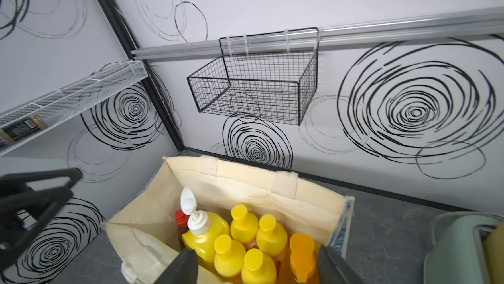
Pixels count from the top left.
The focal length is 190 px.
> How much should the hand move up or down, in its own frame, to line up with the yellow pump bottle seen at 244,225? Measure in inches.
6.8 down
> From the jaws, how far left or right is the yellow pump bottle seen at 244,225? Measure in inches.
0.9 left
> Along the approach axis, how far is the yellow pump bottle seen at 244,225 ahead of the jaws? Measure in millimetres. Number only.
176
